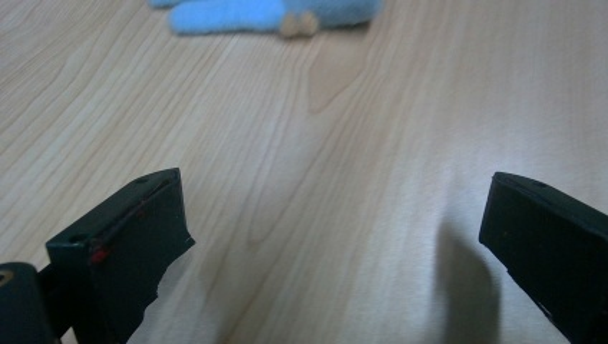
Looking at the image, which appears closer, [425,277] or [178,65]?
[425,277]

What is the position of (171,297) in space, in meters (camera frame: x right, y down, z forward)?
(-0.043, 0.040, 0.100)

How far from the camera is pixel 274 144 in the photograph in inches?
4.88

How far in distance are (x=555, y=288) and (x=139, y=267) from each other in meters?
0.09

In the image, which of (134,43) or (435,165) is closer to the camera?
(435,165)

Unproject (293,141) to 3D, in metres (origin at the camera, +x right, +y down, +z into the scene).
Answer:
(-0.004, -0.012, 0.124)

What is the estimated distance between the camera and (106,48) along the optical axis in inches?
6.27

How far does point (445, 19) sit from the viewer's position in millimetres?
151

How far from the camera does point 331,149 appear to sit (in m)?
0.12

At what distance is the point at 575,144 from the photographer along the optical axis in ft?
0.38

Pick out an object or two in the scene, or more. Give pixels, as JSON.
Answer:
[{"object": "blue glove", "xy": [237, 15]}]

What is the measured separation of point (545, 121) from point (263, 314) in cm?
12.7

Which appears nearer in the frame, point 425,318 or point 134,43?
point 425,318

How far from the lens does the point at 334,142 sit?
0.402 ft

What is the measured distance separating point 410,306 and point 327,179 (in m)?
0.05

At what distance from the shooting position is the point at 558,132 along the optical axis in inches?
4.64

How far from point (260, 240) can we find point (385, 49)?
103 mm

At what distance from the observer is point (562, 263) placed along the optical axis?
0.06 m
